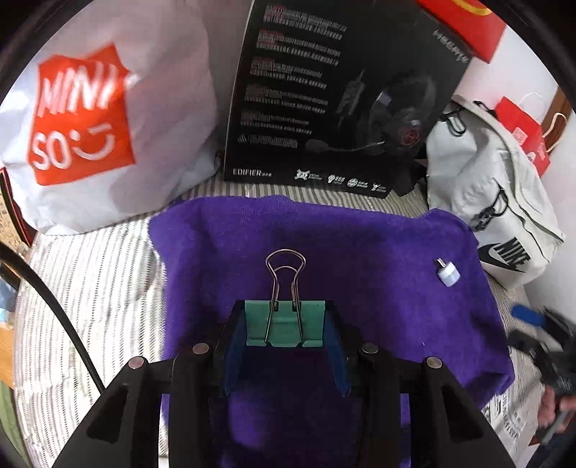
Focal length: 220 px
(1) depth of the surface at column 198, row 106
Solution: The depth is 12.5cm.
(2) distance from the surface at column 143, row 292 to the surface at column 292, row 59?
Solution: 20.7cm or so.
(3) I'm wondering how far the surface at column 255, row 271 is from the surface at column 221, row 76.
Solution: Just about 15.9cm.
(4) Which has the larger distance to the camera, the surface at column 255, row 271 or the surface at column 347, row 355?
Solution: Looks like the surface at column 255, row 271.
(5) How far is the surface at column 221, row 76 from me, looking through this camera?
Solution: The depth is 12.9cm.
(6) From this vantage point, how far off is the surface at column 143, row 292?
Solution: 13.9cm from the camera.
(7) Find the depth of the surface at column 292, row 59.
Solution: The depth is 11.8cm.
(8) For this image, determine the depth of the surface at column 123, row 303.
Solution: It's about 13.0cm away.
